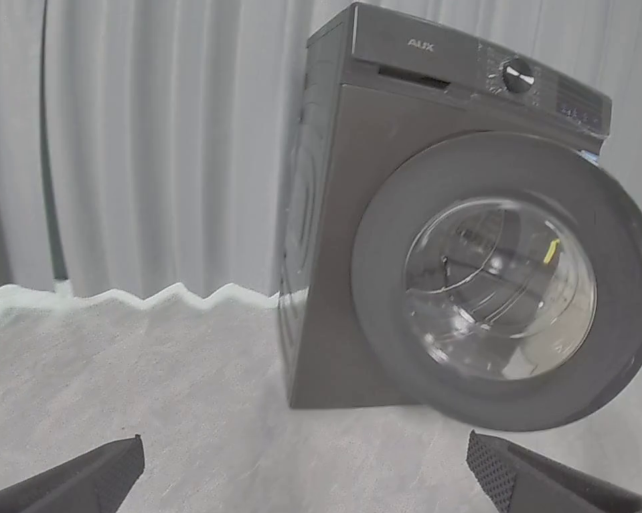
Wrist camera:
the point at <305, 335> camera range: 0.694 m
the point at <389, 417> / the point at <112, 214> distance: 0.996 m
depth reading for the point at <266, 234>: 1.104 m
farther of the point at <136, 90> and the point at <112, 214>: the point at <112, 214>
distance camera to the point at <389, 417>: 0.838 m
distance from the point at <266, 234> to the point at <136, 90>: 0.577 m
